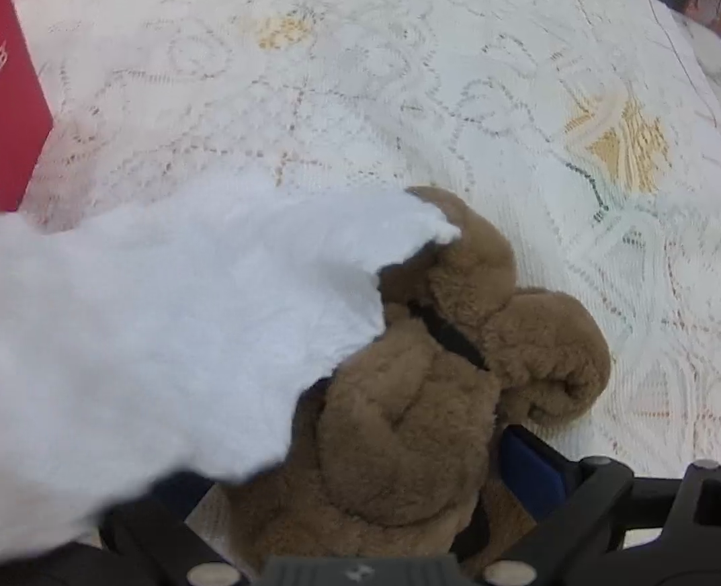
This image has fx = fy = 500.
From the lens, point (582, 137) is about 23.9cm away.
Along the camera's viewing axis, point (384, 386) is 9.8cm out.
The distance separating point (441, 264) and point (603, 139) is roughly 17.3cm.
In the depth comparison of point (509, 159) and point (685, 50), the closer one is point (509, 159).
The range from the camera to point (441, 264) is 13.4cm.
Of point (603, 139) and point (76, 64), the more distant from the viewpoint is point (603, 139).
